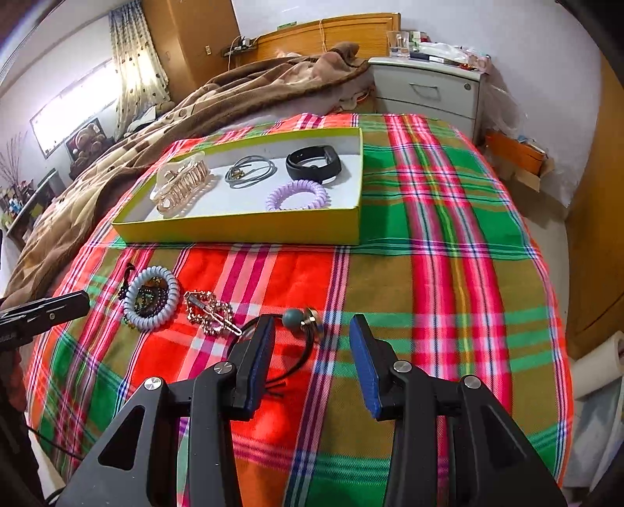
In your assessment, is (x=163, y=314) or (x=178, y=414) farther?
(x=163, y=314)

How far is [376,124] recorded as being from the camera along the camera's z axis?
30.7 centimetres

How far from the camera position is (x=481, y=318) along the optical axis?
11.9 cm

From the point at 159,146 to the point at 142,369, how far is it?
0.589 metres

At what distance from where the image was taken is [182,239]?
0.203 meters

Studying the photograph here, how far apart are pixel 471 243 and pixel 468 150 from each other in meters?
0.179

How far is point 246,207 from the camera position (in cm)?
22.1

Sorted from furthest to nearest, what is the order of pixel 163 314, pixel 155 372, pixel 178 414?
pixel 163 314 → pixel 155 372 → pixel 178 414

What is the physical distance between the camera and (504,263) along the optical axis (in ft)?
0.449

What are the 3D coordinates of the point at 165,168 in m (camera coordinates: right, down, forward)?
(-0.181, -0.117, 0.245)

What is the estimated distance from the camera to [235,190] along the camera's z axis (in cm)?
24.6

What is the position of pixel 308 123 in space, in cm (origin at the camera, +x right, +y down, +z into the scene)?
(-0.3, -21.4, 32.7)

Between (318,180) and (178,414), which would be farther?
(318,180)

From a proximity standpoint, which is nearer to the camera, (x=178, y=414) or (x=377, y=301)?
(x=178, y=414)

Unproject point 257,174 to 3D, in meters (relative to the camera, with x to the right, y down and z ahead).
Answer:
(-0.062, -0.102, 0.261)

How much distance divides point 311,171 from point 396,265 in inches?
4.70

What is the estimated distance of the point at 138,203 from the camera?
25.4 centimetres

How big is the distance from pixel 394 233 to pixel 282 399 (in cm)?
13.6

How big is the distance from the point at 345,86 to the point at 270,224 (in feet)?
2.595

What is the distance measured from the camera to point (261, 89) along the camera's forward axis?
0.585m

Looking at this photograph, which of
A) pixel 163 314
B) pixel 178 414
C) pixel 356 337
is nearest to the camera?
pixel 178 414

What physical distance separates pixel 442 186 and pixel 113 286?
352mm

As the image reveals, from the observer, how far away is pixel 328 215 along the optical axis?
15.2 cm
